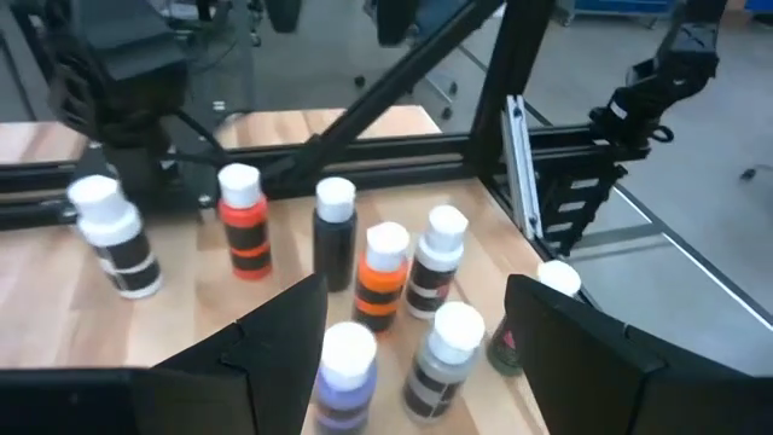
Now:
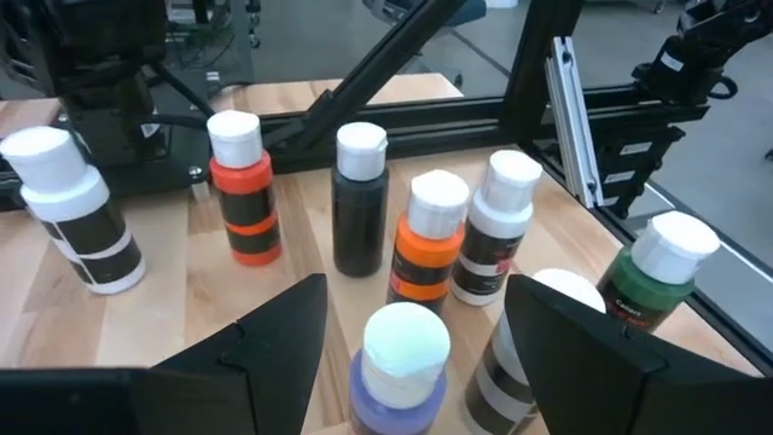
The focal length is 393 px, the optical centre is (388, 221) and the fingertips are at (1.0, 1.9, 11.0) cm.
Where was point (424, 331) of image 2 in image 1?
[359, 344]
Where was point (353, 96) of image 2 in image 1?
[336, 142]
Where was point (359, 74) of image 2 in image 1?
[342, 123]
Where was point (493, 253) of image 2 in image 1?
[434, 281]
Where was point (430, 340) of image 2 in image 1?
[362, 350]
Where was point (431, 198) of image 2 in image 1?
[380, 246]
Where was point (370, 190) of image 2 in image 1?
[342, 229]
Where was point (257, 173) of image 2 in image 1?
[256, 212]
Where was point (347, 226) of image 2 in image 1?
[323, 254]
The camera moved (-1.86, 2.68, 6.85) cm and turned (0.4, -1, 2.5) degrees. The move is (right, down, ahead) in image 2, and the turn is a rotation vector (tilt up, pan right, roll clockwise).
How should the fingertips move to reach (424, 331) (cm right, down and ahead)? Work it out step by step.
In image 1: (359, 344)
Lens distortion: small
Without the rotation = (359, 344) rotated by (-0.4, 1, -2.5) degrees = (371, 348)
Parallax in x = 371 - 424 = -53 px
Pixels from centre = 371 - 388 = -17 px
Depth = (focal length · move right - pixels from centre · move ahead) / parallax = (393 · (-1.86) - (-17) · 6.85) / (-53) = (-730.98 - (-116.45)) / (-53) = -614.53 / (-53) = 11.6 cm
Right of the camera = (x - centre x) · depth / focal length = (424 - 388) · 11.6 / 393 = 1.1 cm
Down from the camera = (y - centre y) · depth / focal length = (331 - 221) · 11.6 / 393 = 3.2 cm
Offset = (right, down, depth) - fingertips = (1.1, 3.2, 11.6) - (1.0, 1.9, 11.0) = (0.1, 1.3, 0.6) cm
Between the fingers? maybe
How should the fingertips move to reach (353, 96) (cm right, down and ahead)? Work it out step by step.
In image 1: (336, 142)
Lens distortion: small
Without the rotation = (336, 142) rotated by (-0.4, 1, -2.5) degrees = (340, 147)
Parallax in y = 147 - 96 = 51 px
Pixels from centre = 147 - 221 = -74 px
Depth = (focal length · move down - pixels from centre · move ahead) / parallax = (393 · 2.68 - (-74) · 6.85) / 51 = (1053.24 - (-506.9)) / 51 = 1560.14 / 51 = 30.6 cm
Right of the camera = (x - centre x) · depth / focal length = (353 - 388) · 30.6 / 393 = -2.7 cm
Down from the camera = (y - centre y) · depth / focal length = (96 - 221) · 30.6 / 393 = -9.7 cm
Offset = (right, down, depth) - fingertips = (-2.7, -9.7, 30.6) - (1.0, 1.9, 11.0) = (-3.7, -11.6, 19.6) cm
Between the fingers? no
